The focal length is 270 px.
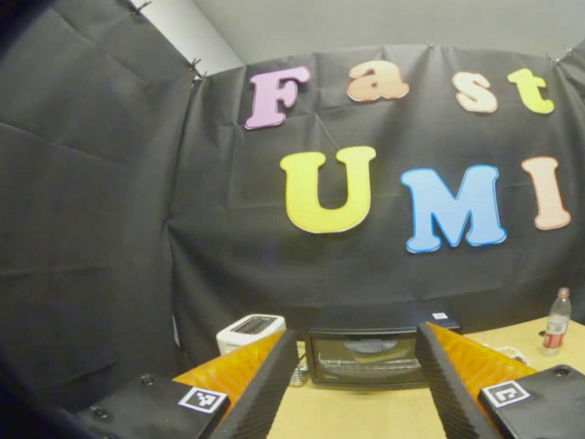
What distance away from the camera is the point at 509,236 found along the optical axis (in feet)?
2.32

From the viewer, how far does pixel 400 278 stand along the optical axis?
824 mm

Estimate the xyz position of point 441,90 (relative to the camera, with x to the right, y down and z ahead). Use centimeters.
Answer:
(60.4, -62.9, 87.7)

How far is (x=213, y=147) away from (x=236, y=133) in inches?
4.89

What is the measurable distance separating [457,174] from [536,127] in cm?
50.1

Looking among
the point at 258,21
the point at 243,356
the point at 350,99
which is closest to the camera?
the point at 243,356

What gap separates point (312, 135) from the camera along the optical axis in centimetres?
101.4

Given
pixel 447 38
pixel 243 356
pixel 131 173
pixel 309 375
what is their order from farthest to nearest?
pixel 447 38 → pixel 131 173 → pixel 309 375 → pixel 243 356

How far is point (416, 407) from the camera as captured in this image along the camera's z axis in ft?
1.26

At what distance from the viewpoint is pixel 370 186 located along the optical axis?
2.962ft

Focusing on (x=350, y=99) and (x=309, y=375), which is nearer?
(x=309, y=375)

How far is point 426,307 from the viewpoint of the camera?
61.8 centimetres

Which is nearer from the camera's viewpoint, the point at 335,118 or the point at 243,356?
the point at 243,356

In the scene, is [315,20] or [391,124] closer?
[391,124]

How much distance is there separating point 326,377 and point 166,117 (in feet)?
4.21

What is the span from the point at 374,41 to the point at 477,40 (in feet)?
3.17

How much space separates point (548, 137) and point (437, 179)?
613mm

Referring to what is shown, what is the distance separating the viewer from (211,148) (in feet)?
3.70

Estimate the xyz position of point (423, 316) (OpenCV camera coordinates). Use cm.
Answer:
(29.5, 26.6, 53.5)

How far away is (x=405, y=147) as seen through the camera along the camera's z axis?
889 mm

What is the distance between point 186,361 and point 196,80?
5.241 ft

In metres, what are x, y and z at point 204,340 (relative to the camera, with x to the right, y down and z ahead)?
(-0.414, 0.590, 1.023)

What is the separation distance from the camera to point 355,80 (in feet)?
3.35
